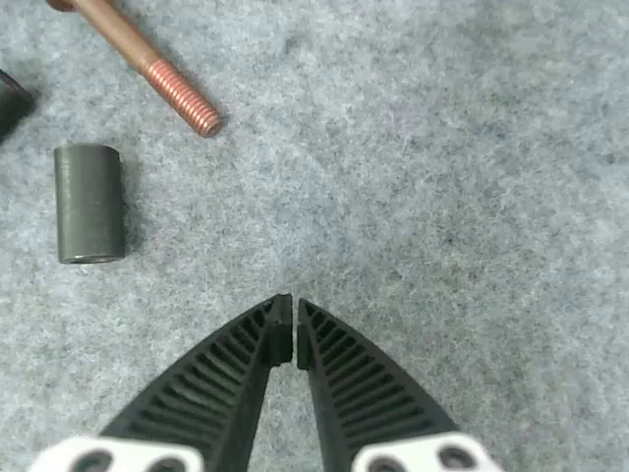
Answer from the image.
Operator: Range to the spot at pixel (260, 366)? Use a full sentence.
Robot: The estimated depth of the spot at pixel (260, 366) from the camera is 10.4 centimeters.
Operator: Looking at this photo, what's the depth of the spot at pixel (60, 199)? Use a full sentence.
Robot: The spot at pixel (60, 199) appears at a camera distance of 12.9 centimeters.
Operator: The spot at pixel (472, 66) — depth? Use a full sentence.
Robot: Relative to the camera, the spot at pixel (472, 66) sits at a depth of 14.5 centimeters.
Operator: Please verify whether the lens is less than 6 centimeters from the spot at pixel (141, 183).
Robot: No.
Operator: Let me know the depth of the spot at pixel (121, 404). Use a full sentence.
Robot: The spot at pixel (121, 404) lies at roughly 13.7 centimeters from the camera.
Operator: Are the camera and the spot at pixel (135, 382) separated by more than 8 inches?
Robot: No.
